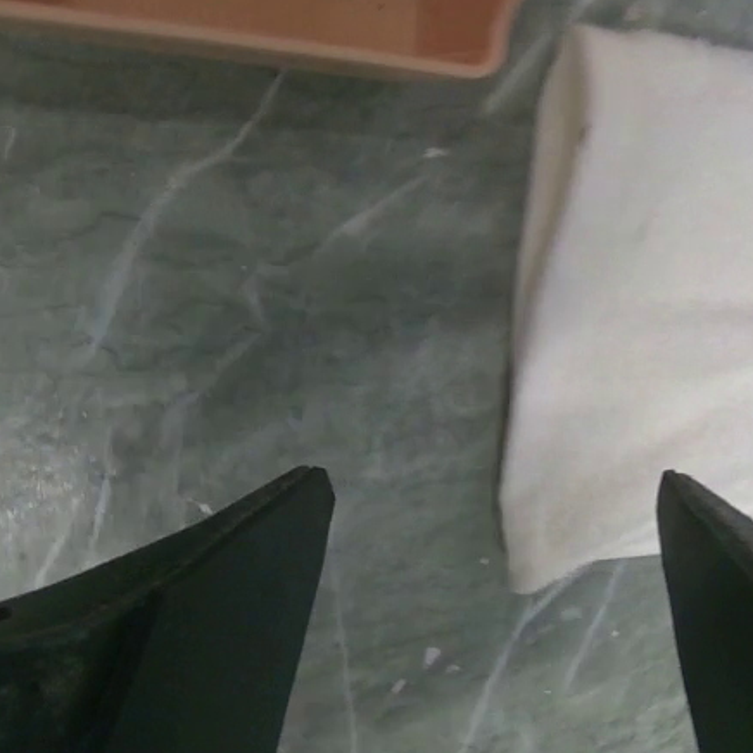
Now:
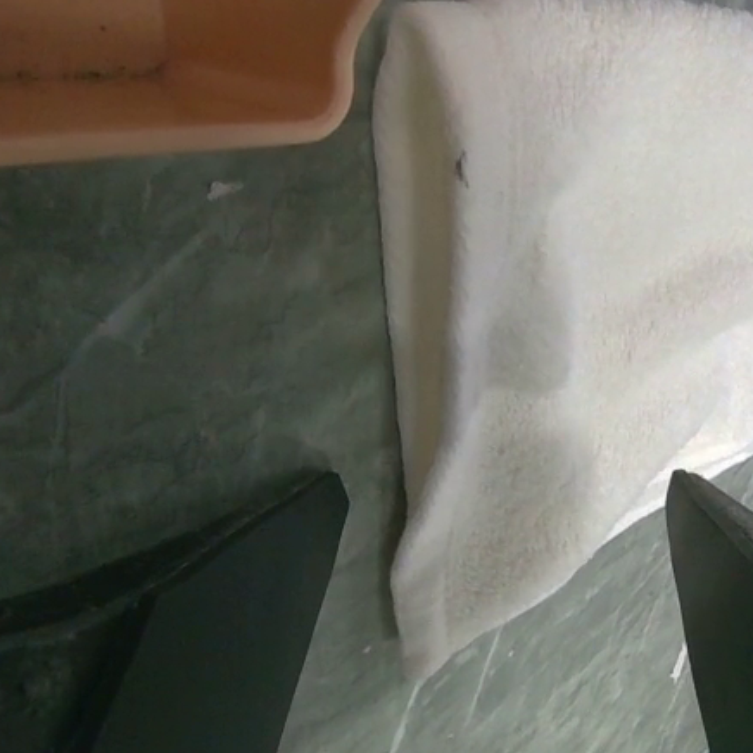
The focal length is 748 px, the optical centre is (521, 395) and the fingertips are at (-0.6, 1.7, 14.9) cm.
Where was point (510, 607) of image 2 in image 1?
[605, 538]
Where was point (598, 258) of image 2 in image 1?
[714, 259]
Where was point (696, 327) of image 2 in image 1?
out of view
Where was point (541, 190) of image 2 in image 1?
[652, 178]
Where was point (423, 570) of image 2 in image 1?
[526, 489]
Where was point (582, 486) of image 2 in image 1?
[671, 450]
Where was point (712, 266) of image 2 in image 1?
out of view
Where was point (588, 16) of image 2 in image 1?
[711, 60]
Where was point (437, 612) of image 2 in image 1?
[539, 530]
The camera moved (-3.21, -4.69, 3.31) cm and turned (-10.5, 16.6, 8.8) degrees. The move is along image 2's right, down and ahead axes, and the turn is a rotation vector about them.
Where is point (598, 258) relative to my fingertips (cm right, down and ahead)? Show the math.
Same point in image 1: (714, 259)
Lens distortion: small
Without the rotation = (714, 259) rotated by (10.5, -16.6, -8.8) degrees = (463, 104)
Shift in y = 104 − 258 = -154 px
Pixels from centre = 104 − 395 = -291 px
Depth = (focal length × move down − pixels from centre × move ahead) / shift = (748 × (-4.69) − (-291) × 3.31) / (-154) = (-3508.12 − (-963.21)) / (-154) = -2544.91 / (-154) = 16.5 cm
Right of the camera = (x − centre x) × depth / focal length = (598 − 521) × 16.5 / 748 = 1.7 cm
Down from the camera = (y − centre y) × depth / focal length = (258 − 395) × 16.5 / 748 = -3.0 cm
Offset = (right, down, depth) − fingertips = (1.7, -3.0, 16.5) − (-0.6, 1.7, 14.9) = (2.3, -4.7, 1.6) cm
Is that point where the fingertips would close? no
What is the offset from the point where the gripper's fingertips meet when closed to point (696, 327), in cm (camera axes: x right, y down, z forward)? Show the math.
Same point in image 1: out of view, so can't triangulate
Estimated depth ≈ 22.1 cm
Right of the camera = (x − centre x) × depth / focal length = (696 − 521) × 22.1 / 748 = 5.2 cm
Down from the camera = (y − centre y) × depth / focal length = (327 − 395) × 22.1 / 748 = -2.0 cm
Offset = (right, down, depth) − fingertips = (5.2, -2.0, 22.1) − (-0.6, 1.7, 14.9) = (5.8, -3.7, 7.2) cm
Is that point where the fingertips would close? no
